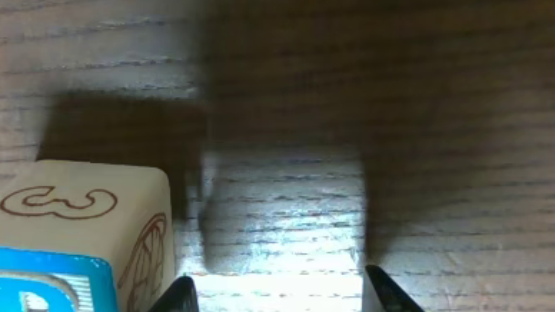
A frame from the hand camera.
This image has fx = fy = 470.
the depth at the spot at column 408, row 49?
8.3 centimetres
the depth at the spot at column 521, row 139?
8.8 centimetres
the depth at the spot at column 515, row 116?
8.7 centimetres
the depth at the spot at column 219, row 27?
8.4 centimetres
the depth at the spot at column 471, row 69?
8.4 centimetres
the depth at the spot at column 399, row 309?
7.5 centimetres
